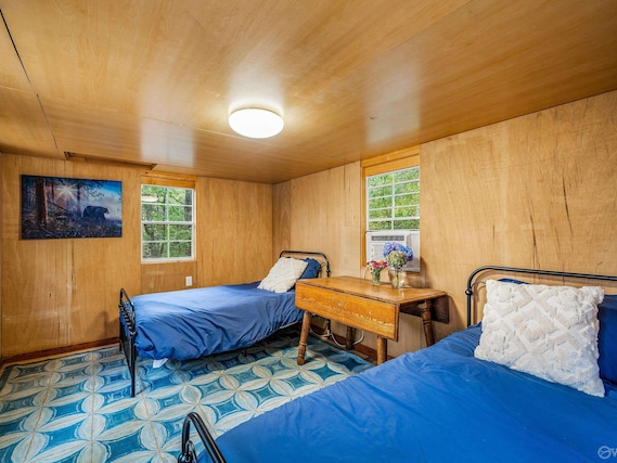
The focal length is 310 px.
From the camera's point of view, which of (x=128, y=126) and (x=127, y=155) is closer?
(x=128, y=126)

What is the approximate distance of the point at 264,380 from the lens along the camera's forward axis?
271 cm

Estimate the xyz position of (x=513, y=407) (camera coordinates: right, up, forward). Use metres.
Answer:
(0.85, -0.73, 1.31)

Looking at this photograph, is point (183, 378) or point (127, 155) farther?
point (127, 155)

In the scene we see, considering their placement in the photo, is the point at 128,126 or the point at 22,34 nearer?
the point at 22,34

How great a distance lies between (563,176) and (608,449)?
1.60 meters

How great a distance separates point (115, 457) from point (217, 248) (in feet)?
9.36

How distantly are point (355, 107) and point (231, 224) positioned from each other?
9.74 ft

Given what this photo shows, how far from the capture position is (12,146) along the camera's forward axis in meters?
2.81

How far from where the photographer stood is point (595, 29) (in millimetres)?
1294

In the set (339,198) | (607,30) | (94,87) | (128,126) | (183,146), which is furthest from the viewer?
(339,198)

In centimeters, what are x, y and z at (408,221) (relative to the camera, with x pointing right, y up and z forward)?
(98, 10, 307)

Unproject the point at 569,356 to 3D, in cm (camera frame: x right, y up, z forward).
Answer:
(123, -59, 149)

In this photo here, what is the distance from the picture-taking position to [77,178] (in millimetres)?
3401

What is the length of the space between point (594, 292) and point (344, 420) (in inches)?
57.0

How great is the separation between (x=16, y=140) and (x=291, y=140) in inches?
95.2

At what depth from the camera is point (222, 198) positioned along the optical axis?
4443 millimetres

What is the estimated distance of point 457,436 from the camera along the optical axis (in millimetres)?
1130

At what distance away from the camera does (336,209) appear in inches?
147

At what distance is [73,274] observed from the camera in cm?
338

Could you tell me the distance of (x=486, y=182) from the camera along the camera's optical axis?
2.41 meters

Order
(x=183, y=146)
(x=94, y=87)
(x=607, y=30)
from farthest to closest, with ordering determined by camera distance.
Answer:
(x=183, y=146)
(x=94, y=87)
(x=607, y=30)

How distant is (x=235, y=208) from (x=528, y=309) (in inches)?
147
